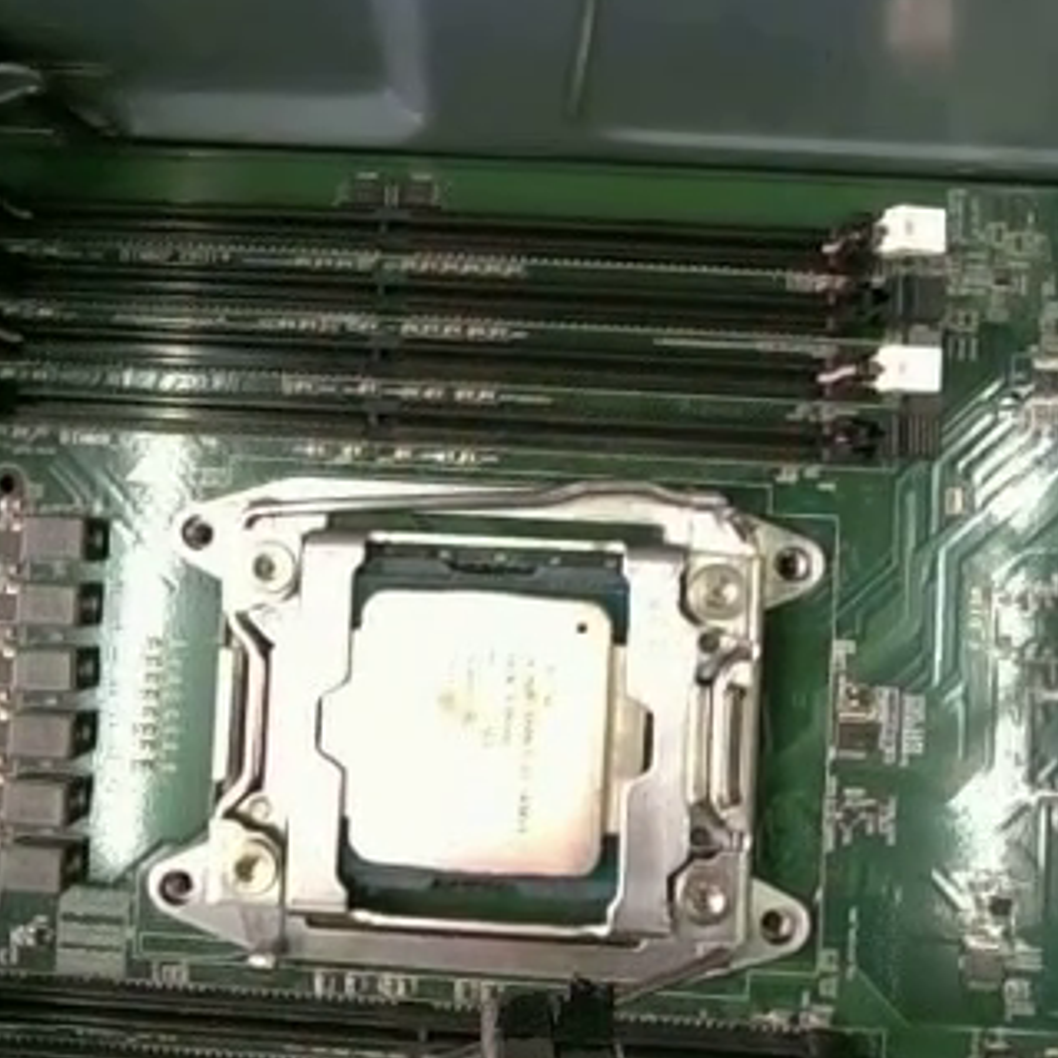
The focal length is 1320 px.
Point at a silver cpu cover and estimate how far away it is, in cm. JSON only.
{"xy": [263, 691], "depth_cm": 20.4}
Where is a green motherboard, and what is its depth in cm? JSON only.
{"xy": [1053, 674], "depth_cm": 20.4}
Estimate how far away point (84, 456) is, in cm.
21.2
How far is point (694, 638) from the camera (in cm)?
19.9
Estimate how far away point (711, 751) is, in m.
0.200
